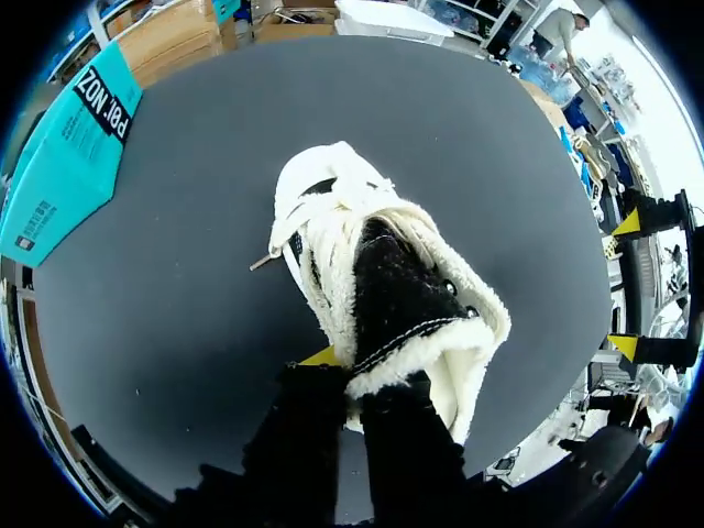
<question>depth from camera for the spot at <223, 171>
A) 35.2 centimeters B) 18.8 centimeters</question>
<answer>B</answer>
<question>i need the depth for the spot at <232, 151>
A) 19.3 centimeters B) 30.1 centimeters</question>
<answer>A</answer>
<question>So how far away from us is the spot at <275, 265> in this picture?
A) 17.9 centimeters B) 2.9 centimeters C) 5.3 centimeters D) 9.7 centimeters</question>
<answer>A</answer>
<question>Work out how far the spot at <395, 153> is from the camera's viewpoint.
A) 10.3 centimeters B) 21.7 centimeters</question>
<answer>B</answer>
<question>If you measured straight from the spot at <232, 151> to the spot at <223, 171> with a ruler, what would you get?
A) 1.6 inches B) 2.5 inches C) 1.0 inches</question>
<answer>C</answer>
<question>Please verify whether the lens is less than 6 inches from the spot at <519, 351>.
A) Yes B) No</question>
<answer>B</answer>
